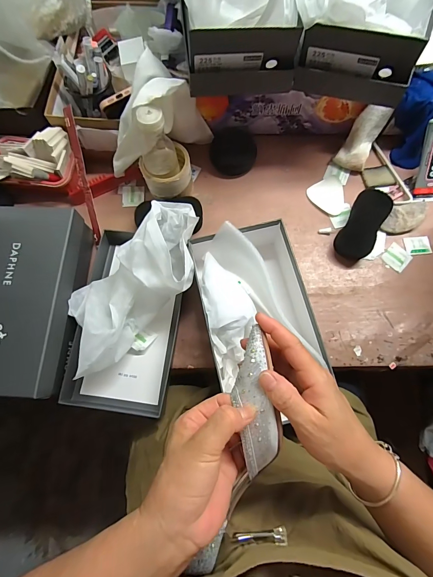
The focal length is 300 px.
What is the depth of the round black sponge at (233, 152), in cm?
62.4
